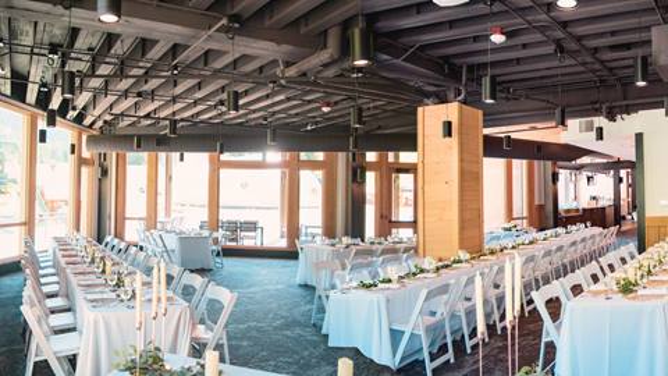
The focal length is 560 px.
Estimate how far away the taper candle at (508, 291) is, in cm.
190.5
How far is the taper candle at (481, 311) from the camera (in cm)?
189.0
